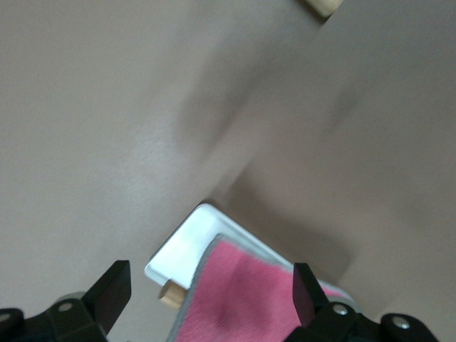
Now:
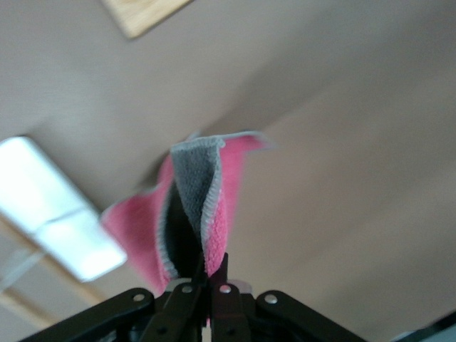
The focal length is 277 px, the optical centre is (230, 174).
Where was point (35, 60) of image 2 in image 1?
[201, 100]
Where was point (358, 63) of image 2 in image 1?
out of view
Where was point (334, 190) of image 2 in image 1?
out of view
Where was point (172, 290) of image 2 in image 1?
on the gripper
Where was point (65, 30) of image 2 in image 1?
[232, 44]
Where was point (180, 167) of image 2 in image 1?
moved
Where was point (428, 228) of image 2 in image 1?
out of view
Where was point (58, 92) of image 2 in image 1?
[235, 132]
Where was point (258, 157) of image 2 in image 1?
out of view
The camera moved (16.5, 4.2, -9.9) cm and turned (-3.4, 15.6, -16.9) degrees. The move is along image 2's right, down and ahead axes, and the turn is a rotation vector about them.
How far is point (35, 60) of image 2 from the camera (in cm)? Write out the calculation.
In image 1: (201, 100)
Lens distortion: small
Without the rotation = (201, 100) rotated by (3.4, -15.6, 16.9) degrees = (148, 60)
Shift in x = 148 − 35 = 113 px
Pixels from centre = 148 − 230 = -82 px
Depth = (focal length × move right − pixels from centre × move ahead) ÷ shift = (277 × 16.5 − (-82) × (-9.9)) ÷ 113 = (4570.5 − 811.8) ÷ 113 = 3758.7 ÷ 113 = 33.3 cm
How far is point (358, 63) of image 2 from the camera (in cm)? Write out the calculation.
In image 1: out of view, so can't triangulate
Depth by eye ≈ 38.3 cm
